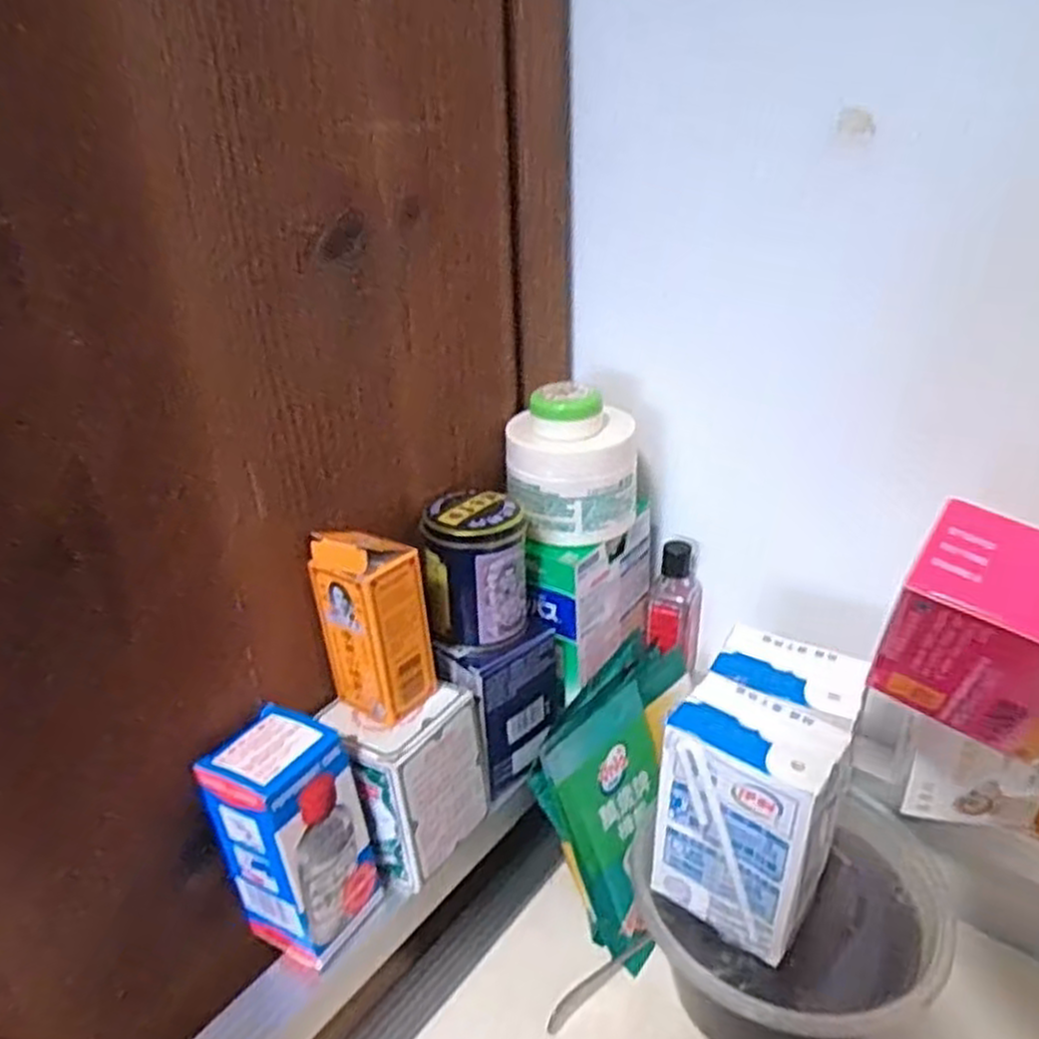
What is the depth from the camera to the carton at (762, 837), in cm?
34.3
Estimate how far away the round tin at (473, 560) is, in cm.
39.2
